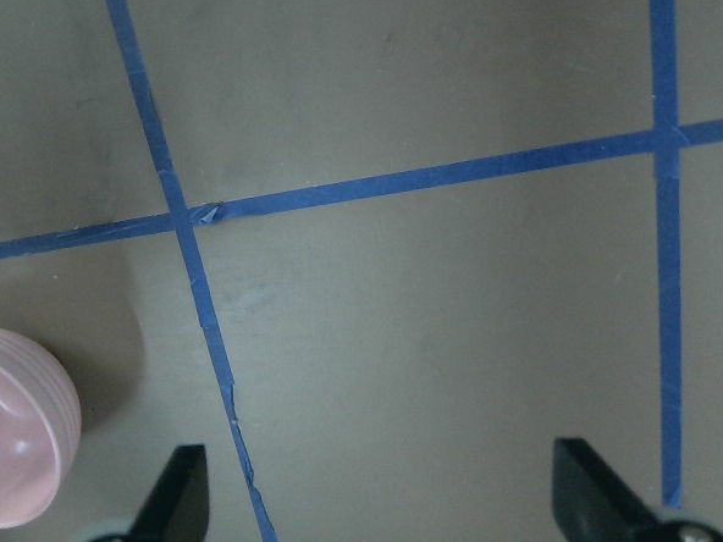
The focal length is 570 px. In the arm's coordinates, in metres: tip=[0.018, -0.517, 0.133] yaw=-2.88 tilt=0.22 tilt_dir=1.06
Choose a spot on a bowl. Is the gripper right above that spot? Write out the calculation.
Bowl: at (10, 404)
Spot straight below the gripper: (401, 294)
Error right in the picture ≈ -0.243 m
Error up in the picture ≈ -0.083 m
Picture right, in the arm's axes = (cos(yaw), sin(yaw)) = (cos(-2.88), sin(-2.88)) = (-0.966, -0.259)
Picture up, in the arm's axes = (-sin(yaw), cos(yaw)) = (0.259, -0.966)
Move = error right · picture right + error up · picture up = -0.243 · (-0.966, -0.259) + (-0.083) · (0.259, -0.966) = (0.213, 0.143) m
Target = tip + move = (0.018, -0.517) + (0.213, 0.143) = (0.231, -0.374) m
Length of the move = √(0.213² + 0.143²) = 0.257 m
Lined up (within 0.02 m)? 0.257 ≥ 0.02, so no
